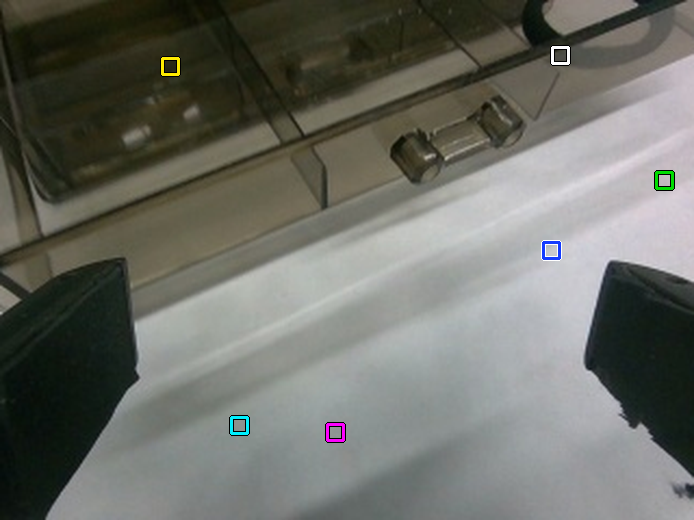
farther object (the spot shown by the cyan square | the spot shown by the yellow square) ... the spot shown by the yellow square
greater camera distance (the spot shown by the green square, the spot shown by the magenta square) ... the spot shown by the green square
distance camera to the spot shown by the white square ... 0.12 meters
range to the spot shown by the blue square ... 0.16 meters
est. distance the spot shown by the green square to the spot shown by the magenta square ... 0.15 meters
